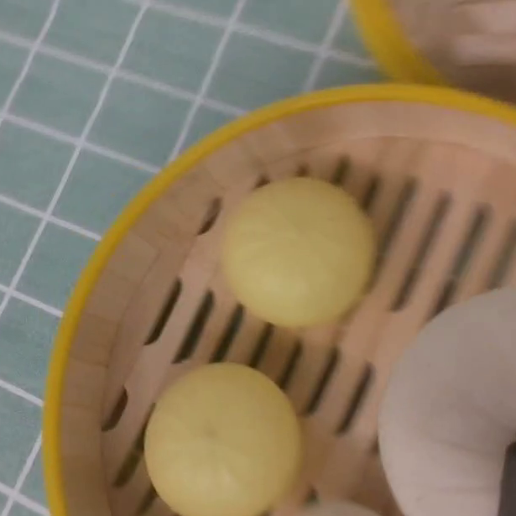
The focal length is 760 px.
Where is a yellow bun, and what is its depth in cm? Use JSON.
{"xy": [299, 240], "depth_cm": 26.6}
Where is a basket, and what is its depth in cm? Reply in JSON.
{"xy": [501, 206], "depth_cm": 28.8}
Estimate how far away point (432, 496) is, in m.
0.12
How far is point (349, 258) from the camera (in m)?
0.27
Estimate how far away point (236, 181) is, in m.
0.31
